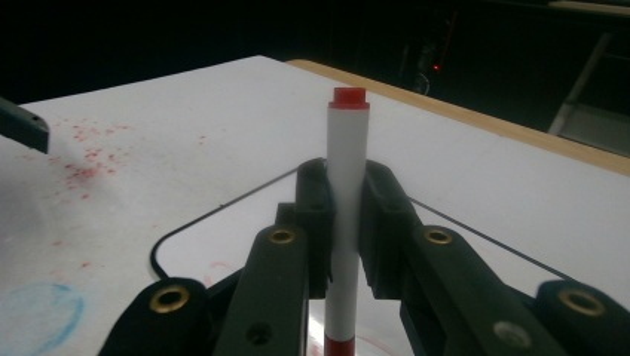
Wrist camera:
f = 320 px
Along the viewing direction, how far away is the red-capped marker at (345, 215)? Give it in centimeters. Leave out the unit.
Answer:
9.4
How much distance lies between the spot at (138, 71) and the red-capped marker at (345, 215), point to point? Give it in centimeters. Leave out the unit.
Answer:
109.0
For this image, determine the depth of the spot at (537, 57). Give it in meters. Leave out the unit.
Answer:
1.351
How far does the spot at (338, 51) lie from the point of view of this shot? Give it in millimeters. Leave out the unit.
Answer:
1397
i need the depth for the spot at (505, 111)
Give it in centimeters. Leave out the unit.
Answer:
151.7
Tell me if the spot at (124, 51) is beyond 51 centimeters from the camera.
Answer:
yes
